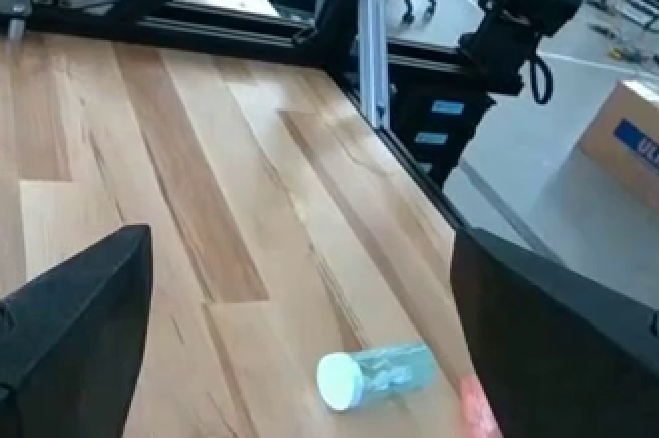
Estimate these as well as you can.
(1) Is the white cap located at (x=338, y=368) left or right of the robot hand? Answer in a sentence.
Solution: With the gripper as reference, the white cap located at (x=338, y=368) sits to the right.
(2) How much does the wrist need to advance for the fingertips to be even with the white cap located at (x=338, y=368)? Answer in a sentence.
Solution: The approach depth from the fingertips to the white cap located at (x=338, y=368) is about 6.7 in.
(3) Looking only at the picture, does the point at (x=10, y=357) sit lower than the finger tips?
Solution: Yes.
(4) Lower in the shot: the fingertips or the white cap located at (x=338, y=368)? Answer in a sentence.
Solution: The white cap located at (x=338, y=368) is lower in the shot.
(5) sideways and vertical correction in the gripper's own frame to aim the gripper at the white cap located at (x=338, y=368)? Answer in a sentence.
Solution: The sideways and vertical offset from the gripper's axis to the white cap located at (x=338, y=368) is 1.2 in to the right and 6.3 in down.
